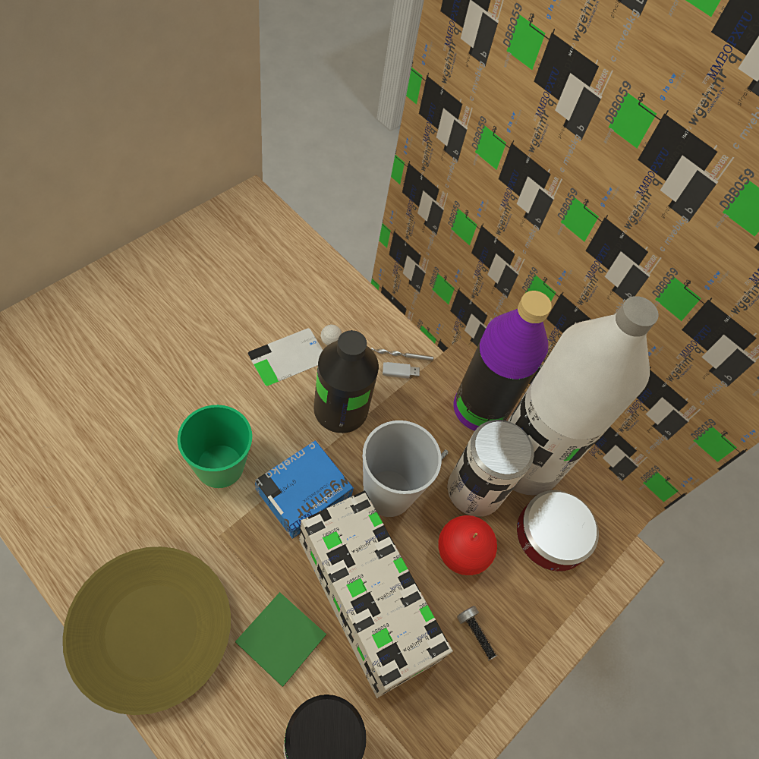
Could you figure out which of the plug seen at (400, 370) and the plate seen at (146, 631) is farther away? The plug
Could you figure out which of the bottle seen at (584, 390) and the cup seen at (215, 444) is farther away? The cup
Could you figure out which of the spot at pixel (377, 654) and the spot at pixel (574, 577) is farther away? The spot at pixel (574, 577)
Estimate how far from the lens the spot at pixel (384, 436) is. 0.759 meters
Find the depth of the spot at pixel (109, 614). 0.714 meters
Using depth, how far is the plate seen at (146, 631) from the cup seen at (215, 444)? 0.208 meters
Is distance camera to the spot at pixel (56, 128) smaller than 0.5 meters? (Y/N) N
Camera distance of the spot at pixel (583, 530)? 0.787 meters
